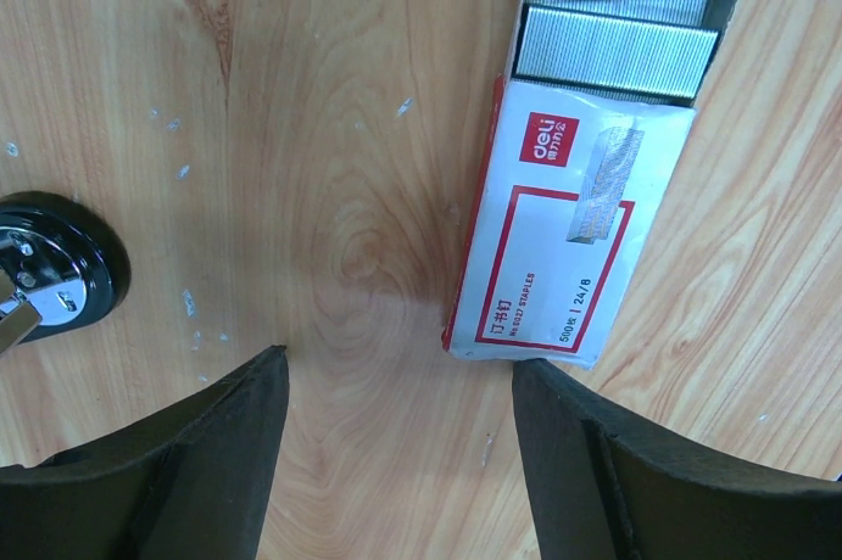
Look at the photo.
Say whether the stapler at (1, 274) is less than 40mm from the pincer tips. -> no
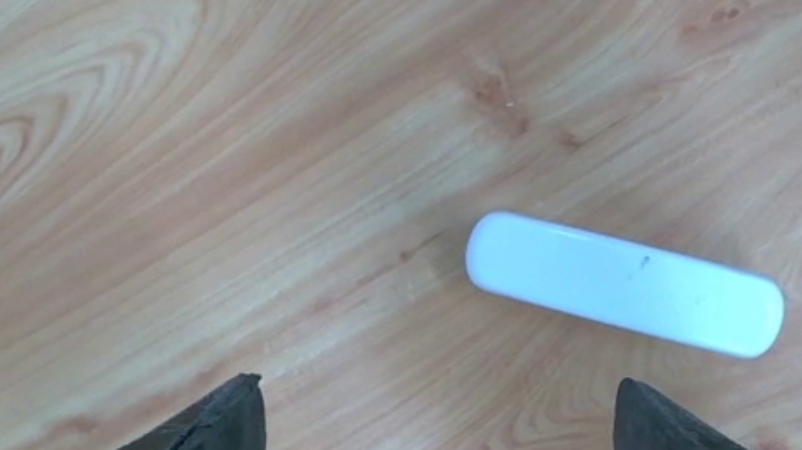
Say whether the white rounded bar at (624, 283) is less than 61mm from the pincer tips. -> no
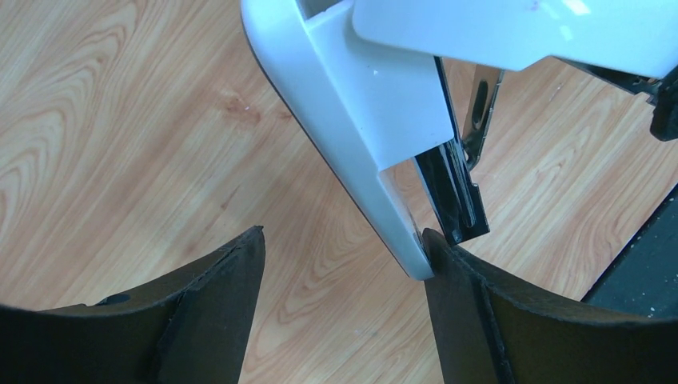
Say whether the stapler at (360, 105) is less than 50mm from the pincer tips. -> no
